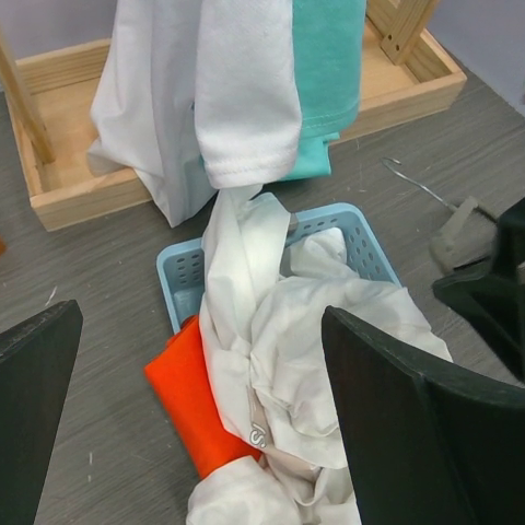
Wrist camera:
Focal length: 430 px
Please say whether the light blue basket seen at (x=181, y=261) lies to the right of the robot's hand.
no

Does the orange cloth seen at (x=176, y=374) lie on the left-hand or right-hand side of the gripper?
The orange cloth seen at (x=176, y=374)? left.

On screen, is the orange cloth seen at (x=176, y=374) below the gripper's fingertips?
Yes.

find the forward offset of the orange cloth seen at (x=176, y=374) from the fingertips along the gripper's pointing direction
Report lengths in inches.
Around 2.4 in forward.

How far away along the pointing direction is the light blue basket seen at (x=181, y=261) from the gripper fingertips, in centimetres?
That'd be 18.5 cm.

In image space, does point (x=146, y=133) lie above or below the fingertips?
Point (x=146, y=133) appears above the fingertips in the image.

